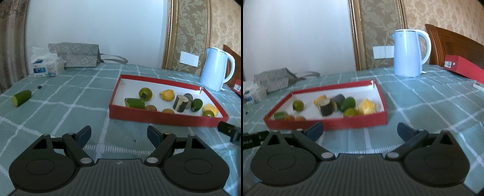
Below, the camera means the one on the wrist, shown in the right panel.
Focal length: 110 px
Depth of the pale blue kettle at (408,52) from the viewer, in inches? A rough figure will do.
19 in

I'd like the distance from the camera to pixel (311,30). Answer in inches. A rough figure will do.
28 in

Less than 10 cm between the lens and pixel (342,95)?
no

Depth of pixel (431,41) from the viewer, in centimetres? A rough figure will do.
72 cm

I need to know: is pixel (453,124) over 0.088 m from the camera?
yes

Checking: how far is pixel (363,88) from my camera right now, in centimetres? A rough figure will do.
38 cm

